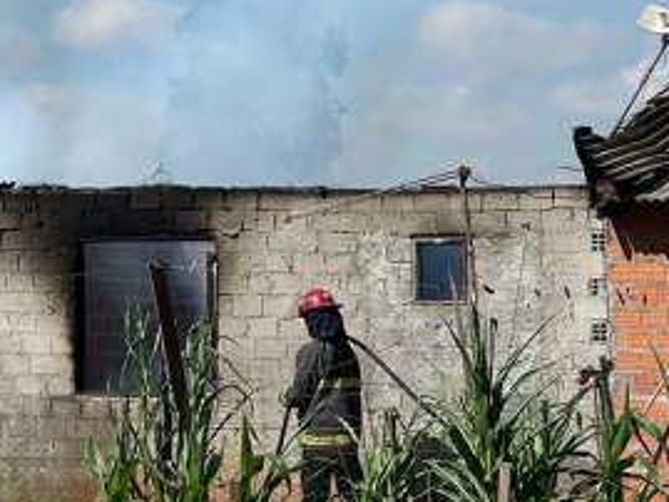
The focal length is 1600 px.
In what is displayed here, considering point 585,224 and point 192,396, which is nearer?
point 192,396

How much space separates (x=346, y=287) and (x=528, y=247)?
4.47ft

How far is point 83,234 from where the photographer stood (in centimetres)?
1249

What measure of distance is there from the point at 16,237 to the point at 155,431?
14.8 ft

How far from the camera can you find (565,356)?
1176cm

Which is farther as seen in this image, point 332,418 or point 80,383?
point 80,383

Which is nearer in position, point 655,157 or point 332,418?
point 332,418

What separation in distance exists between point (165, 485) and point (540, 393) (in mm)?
1924

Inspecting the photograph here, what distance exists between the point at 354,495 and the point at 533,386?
463 cm

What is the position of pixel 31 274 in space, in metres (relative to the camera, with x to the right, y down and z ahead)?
(-2.42, 0.19, 12.56)

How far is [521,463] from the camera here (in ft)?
22.2

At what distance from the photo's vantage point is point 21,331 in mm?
12562

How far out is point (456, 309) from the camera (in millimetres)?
11753

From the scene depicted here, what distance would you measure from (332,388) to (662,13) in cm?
446

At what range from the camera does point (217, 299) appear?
12293mm

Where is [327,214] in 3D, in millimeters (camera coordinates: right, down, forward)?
(-66, -272, 12146)

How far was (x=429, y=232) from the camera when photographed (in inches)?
476

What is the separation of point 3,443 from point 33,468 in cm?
32

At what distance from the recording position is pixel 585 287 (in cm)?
1176

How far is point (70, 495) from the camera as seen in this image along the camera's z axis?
1238cm

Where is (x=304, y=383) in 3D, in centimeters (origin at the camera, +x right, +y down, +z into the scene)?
(-18, 77, 937)
